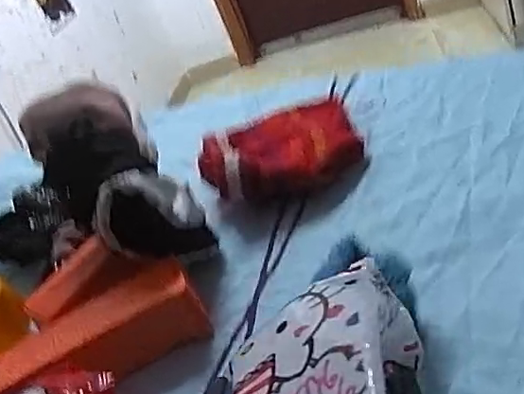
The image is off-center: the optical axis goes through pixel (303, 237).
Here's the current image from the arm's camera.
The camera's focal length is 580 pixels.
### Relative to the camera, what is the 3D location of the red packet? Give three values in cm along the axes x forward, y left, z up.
(26.5, 1.2, 4.5)

